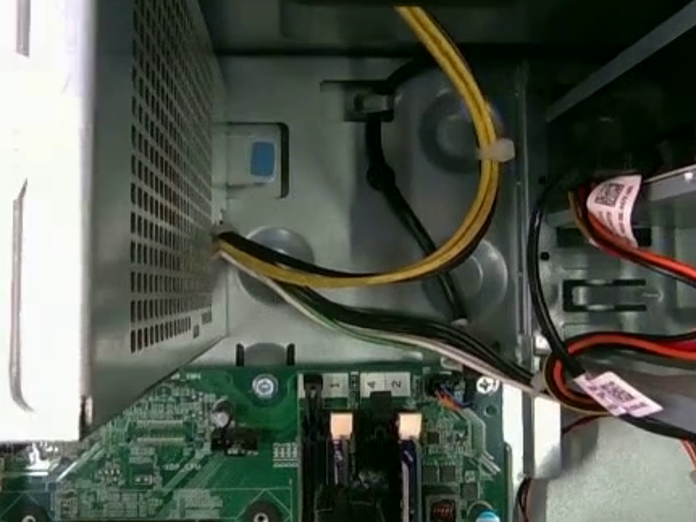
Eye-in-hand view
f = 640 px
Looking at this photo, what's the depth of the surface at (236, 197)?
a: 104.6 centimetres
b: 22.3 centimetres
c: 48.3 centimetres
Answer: b
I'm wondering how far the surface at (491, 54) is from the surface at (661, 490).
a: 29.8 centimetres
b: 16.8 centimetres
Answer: b
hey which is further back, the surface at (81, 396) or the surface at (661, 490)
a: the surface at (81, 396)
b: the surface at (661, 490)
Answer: b
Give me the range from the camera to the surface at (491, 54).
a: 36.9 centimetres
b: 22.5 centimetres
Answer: b
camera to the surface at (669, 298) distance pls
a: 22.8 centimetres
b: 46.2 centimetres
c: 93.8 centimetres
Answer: a
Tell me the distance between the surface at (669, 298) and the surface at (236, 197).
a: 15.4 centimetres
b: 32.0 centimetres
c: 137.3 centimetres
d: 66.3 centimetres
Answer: a
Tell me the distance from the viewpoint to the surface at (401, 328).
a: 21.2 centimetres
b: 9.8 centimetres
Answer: a
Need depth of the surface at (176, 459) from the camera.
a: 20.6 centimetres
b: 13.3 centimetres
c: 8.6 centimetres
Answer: a
